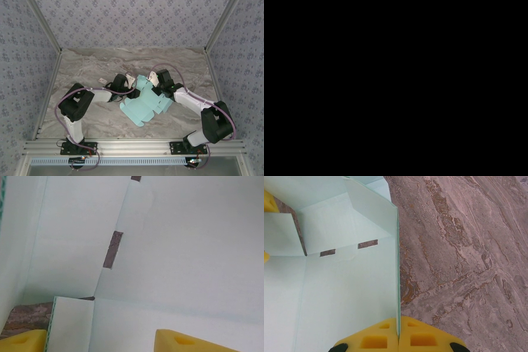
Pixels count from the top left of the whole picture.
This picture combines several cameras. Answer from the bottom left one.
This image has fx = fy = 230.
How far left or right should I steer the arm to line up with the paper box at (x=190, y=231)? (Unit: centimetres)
From here, 4.8 centimetres right.
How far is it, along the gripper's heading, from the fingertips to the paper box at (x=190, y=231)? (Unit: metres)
That'd be 0.052 metres.
